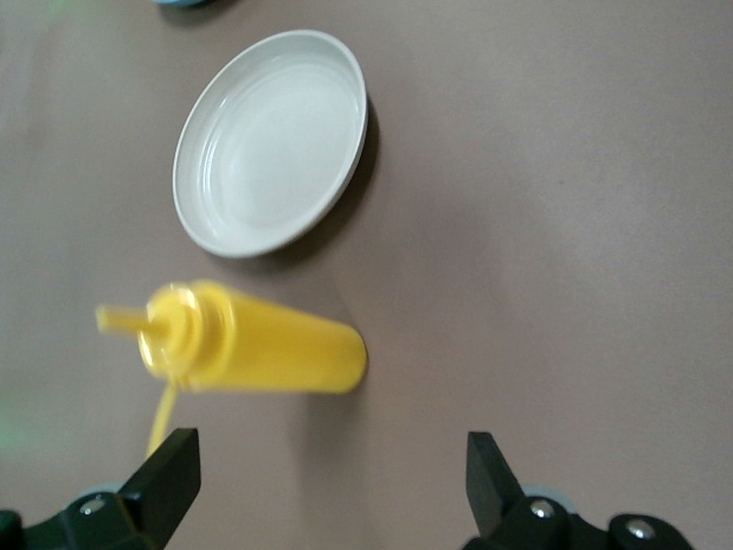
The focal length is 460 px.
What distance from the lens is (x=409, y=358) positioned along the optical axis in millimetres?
300

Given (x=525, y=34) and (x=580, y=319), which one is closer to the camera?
(x=580, y=319)

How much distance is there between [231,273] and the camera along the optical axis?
1.279ft

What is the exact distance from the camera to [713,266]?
9.27 inches

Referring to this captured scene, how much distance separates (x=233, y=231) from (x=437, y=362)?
8.03 inches

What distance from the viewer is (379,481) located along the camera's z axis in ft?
0.953

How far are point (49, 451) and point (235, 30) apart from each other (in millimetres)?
461

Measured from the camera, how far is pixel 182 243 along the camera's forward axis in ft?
1.401

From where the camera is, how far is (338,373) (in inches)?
10.95

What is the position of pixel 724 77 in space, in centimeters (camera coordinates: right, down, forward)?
(19.8, -10.9, 25.2)

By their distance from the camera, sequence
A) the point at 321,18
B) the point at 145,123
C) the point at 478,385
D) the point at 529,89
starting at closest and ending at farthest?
the point at 478,385
the point at 529,89
the point at 321,18
the point at 145,123

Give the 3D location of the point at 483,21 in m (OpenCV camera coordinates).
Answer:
(0.085, -0.184, 0.330)

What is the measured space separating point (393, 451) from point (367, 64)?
29.5cm

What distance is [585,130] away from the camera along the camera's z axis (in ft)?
0.919

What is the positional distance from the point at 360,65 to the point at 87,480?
17.42 inches

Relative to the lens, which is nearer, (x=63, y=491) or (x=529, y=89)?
(x=529, y=89)

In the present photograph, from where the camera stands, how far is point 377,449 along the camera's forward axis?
29.7cm

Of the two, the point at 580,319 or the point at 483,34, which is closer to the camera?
the point at 580,319

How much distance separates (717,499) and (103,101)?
665mm

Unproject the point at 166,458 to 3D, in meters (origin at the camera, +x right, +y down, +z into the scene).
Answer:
(-0.056, 0.051, 0.128)

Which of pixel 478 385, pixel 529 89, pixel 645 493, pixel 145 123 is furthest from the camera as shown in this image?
pixel 145 123

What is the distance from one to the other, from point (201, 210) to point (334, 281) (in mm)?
150

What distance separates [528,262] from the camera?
0.279m
